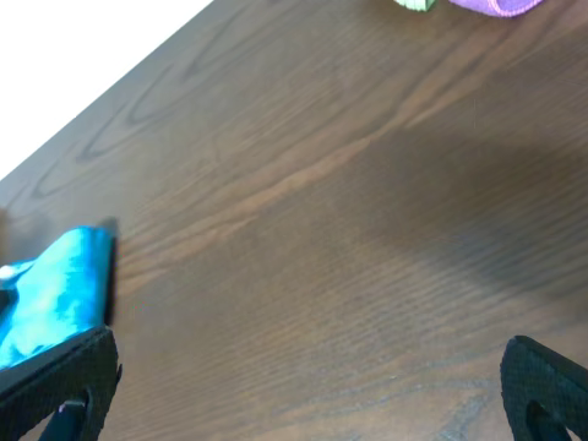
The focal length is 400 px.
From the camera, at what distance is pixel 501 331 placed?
0.214 m

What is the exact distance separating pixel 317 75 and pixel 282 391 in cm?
26.8

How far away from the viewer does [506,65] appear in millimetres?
268

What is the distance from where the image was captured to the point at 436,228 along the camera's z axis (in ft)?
0.833

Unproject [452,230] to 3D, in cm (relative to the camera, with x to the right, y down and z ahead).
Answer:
(10.1, 0.7, 24.8)

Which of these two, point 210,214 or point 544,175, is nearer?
point 544,175

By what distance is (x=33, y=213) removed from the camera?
1.877 ft

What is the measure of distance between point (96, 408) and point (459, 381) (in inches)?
7.58

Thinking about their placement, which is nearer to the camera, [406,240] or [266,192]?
[406,240]

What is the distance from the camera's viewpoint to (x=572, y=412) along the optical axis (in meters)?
0.069

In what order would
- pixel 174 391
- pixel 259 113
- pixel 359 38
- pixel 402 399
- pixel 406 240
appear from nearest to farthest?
pixel 402 399 → pixel 406 240 → pixel 174 391 → pixel 359 38 → pixel 259 113

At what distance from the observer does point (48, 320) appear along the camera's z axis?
38.9 centimetres

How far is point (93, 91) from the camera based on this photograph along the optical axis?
2.062ft

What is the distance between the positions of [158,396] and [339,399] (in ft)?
0.536

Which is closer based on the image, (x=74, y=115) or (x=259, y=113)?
(x=259, y=113)

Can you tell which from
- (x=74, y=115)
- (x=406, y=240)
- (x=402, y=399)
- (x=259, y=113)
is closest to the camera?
(x=402, y=399)

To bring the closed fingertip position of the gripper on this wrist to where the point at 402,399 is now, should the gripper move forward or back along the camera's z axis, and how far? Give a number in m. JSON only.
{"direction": "forward", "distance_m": 0.133}

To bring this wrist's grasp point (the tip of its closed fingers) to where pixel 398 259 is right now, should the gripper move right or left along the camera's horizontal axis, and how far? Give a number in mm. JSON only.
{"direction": "right", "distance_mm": 66}

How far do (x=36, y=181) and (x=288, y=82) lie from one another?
1.470 ft

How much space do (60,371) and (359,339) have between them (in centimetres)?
20.5

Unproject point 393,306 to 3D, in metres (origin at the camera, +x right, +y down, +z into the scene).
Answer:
(0.064, 0.055, 0.251)

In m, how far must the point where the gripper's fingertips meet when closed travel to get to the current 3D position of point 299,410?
0.188

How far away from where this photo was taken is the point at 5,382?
0.066 meters

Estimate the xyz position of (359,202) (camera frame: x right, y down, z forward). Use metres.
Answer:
(0.049, -0.013, 0.292)

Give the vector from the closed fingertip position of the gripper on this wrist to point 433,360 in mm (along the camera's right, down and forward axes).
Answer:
(78, 47, 132)

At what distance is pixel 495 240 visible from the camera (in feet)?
0.762

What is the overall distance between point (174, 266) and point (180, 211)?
57 millimetres
